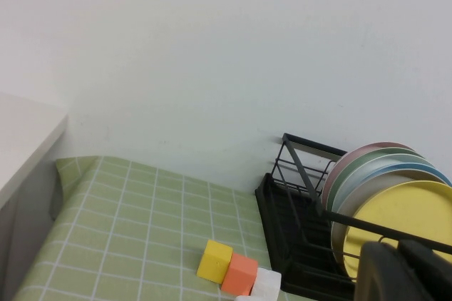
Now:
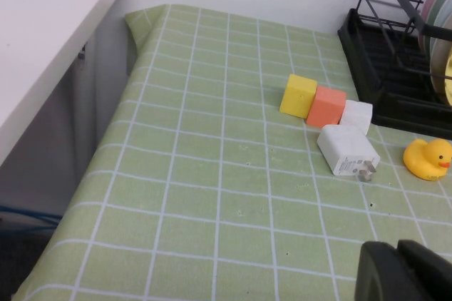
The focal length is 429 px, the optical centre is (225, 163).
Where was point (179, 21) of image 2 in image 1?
[109, 173]
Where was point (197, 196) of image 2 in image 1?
out of view
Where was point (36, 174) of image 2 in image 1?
out of view
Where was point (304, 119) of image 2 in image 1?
[219, 284]
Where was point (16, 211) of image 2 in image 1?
out of view
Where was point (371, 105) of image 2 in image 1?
[280, 275]
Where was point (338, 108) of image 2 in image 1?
[250, 277]
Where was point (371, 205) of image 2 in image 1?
out of view
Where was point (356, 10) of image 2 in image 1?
[271, 174]
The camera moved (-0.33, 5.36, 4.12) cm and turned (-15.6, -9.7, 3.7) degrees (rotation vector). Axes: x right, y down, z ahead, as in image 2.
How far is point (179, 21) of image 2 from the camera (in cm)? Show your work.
In image 1: (109, 173)
Lens distortion: small
Corrected for the turn = (109, 173) rotated by (15.6, 9.7, -3.7) degrees = (179, 61)
Shift in y = 61 − 21 = 40 px
Pixels from centre = 61 − 163 = -102 px
Depth = (focal length × move down − pixels from centre × move ahead) ÷ shift = (429 × 5.36 − (-102) × 4.12) ÷ 40 = (2299.44 − (-420.24)) ÷ 40 = 2719.68 ÷ 40 = 68.0 cm
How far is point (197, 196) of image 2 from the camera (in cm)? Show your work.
In image 1: out of view, so can't triangulate
Estimated depth ≈ 39.3 cm
